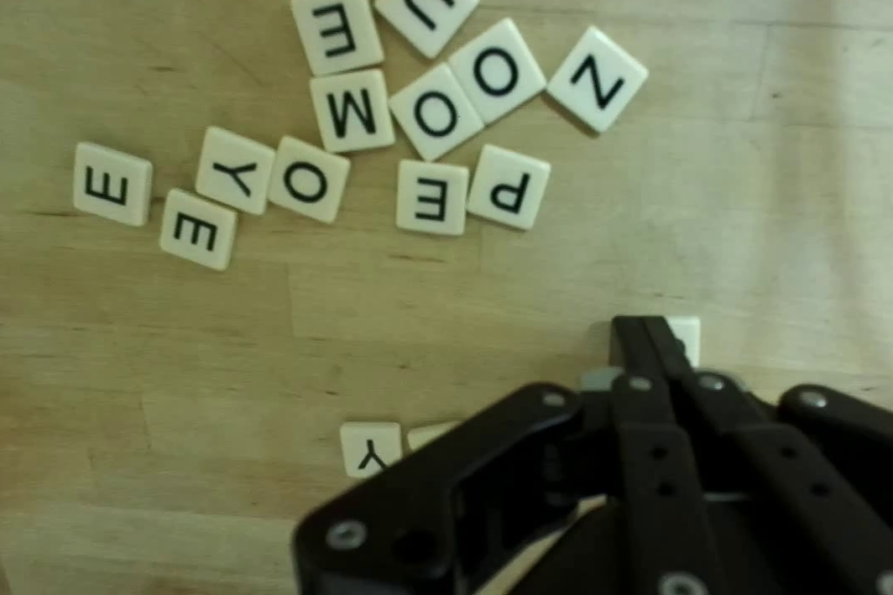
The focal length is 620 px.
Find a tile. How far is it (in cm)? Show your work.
Position in the image: (600, 77)
Endpoints: (567, 57), (627, 104)
Span in pixels = √((627 - 567)² + (104 - 57)²) = 76 px
Physical span ≈ 1.9 cm
Distance from the camera = focal length · physical span / span in pixels = 620 · 1.9 / 76 = 15.5 cm
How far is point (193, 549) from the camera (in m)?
0.218
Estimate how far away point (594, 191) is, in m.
0.167
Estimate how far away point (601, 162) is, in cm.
16.4
